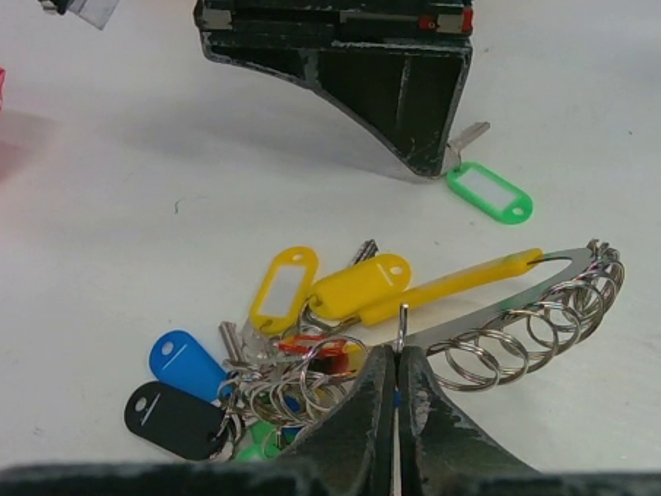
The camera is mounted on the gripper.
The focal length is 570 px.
Q1. Suppose someone at the camera is told the yellow tag at pixel [512, 264] is rightward of the black tag at pixel [175, 420]. Were they told the truth?
A1. yes

Q2. Which edge of the image, left or right, should be trimmed inward to remove the yellow tag at pixel [512, 264] while keeping the black tag at pixel [175, 420]?
A2. right

Q3. If a scanner read this picture from top to bottom, which of the yellow tag at pixel [512, 264] or the black tag at pixel [175, 420] would get scanned first?
A3. the yellow tag

Q4. To set a cup down as far from the blue tag at pixel [183, 365] as possible, which side of the image should it go on, left or right?
A4. right

